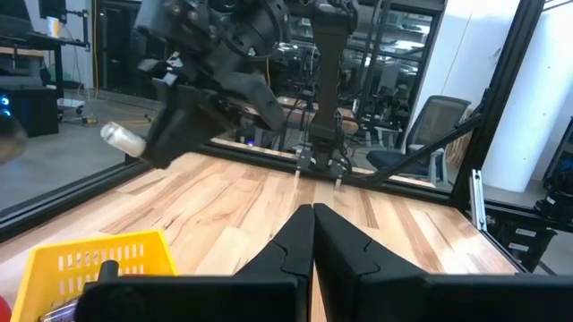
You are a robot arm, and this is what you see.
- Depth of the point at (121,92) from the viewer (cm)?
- approximately 478.0 centimeters
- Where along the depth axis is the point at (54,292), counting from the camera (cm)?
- approximately 27.4 centimeters
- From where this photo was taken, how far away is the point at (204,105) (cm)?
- approximately 25.3 centimeters
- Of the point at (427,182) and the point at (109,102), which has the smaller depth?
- the point at (427,182)
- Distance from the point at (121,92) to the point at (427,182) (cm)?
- approximately 519.3 centimeters
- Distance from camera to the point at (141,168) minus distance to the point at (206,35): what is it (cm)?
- approximately 36.3 centimeters
